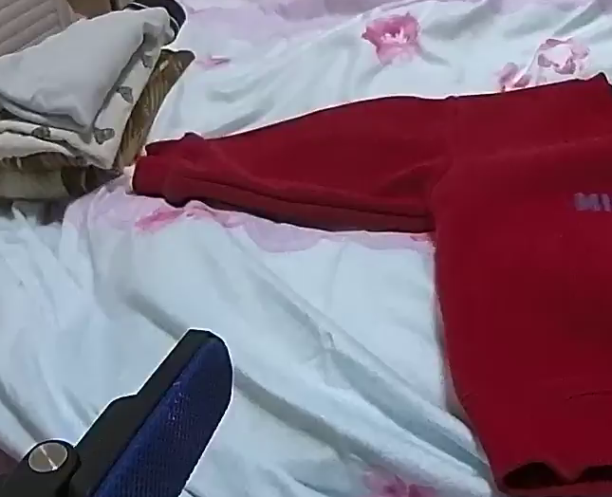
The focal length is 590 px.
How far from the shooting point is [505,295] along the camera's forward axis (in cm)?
32.5

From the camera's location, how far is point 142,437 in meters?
0.091

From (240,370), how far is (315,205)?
0.174 m

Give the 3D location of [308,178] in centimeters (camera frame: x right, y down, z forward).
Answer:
(0.2, -5.7, 48.0)

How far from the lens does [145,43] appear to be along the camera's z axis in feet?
1.945

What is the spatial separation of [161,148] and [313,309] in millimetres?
255

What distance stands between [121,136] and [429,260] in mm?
336

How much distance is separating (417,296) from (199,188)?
0.666ft

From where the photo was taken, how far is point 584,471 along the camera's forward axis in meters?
0.229

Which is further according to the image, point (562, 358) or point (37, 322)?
point (37, 322)

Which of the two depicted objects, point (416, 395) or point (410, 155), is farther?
point (410, 155)

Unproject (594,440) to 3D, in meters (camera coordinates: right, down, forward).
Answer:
(0.126, 0.093, 0.235)

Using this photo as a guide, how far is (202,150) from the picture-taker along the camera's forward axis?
50.1 centimetres

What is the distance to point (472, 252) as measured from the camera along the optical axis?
358 mm

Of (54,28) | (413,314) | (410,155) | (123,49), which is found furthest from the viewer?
(54,28)

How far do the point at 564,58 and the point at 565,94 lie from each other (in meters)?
0.079

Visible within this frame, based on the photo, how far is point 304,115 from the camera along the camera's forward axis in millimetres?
538

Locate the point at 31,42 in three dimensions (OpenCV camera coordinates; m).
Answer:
(-0.814, -0.531, 1.461)

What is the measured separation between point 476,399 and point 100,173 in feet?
1.402

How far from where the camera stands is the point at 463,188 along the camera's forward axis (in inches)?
16.04

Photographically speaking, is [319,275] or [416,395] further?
[319,275]

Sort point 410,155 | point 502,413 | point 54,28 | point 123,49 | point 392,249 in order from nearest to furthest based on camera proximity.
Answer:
point 502,413 < point 392,249 < point 410,155 < point 123,49 < point 54,28

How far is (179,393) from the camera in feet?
0.342
